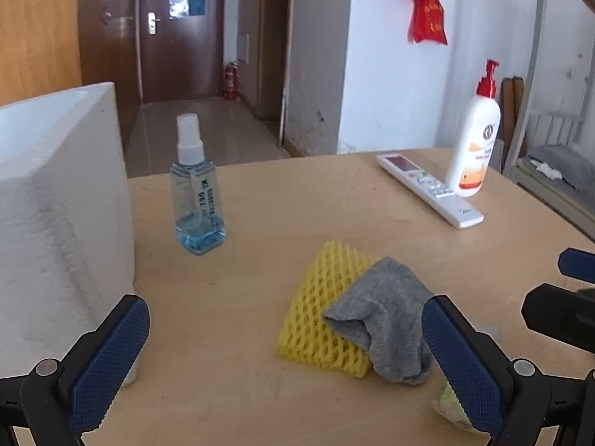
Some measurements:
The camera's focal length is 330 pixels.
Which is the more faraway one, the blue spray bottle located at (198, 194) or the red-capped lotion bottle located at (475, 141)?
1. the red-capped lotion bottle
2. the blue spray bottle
1

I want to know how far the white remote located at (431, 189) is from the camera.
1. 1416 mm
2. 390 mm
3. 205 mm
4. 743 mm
2

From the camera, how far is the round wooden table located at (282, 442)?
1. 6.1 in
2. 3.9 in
1

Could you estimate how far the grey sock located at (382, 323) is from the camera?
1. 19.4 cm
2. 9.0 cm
1

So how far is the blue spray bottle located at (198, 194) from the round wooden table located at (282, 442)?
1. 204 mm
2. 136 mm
1

